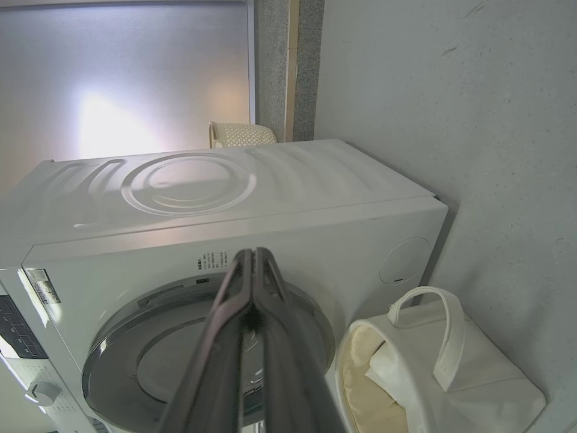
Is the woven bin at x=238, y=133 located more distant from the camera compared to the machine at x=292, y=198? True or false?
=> true
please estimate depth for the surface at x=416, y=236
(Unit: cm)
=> 59.9
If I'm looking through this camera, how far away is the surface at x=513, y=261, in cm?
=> 51.3
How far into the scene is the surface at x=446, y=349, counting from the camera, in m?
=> 0.409
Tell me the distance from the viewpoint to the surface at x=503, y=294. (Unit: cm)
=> 53.3
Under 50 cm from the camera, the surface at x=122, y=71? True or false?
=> false
